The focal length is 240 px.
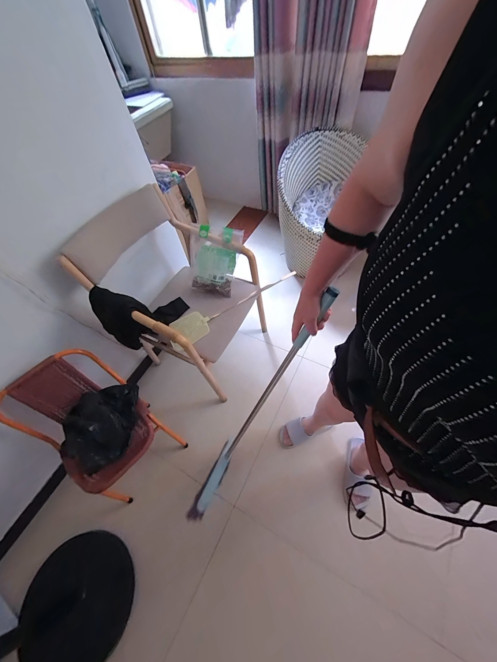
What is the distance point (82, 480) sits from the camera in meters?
0.882

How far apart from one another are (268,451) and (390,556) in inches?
24.61

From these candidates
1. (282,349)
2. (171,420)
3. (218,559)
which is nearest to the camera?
(218,559)

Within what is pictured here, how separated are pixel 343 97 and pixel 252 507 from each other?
83.92 inches

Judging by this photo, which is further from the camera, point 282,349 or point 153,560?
point 282,349

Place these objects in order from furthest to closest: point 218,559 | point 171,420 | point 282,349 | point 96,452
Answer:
point 282,349 → point 171,420 → point 218,559 → point 96,452

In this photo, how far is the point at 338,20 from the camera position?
114.6 centimetres

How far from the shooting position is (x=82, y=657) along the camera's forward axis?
0.836 meters

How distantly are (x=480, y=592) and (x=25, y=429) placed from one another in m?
1.730

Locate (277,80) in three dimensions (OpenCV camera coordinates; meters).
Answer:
(0.168, -1.449, 1.416)

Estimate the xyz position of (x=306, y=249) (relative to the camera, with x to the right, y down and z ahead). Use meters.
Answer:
(0.345, -0.485, 1.466)

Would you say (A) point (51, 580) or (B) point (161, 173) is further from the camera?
(B) point (161, 173)

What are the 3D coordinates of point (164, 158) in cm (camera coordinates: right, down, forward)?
(-73.7, -150.7, 213.8)

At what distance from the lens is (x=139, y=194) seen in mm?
981

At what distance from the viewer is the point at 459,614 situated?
0.830 m

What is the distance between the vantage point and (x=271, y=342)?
5.079 feet

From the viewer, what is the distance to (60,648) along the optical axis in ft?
2.726

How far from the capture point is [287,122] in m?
1.576

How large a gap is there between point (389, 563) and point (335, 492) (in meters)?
0.293

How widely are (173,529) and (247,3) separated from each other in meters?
2.886

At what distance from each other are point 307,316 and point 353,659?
1088 millimetres

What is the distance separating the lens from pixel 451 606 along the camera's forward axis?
848 mm

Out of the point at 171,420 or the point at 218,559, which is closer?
the point at 218,559
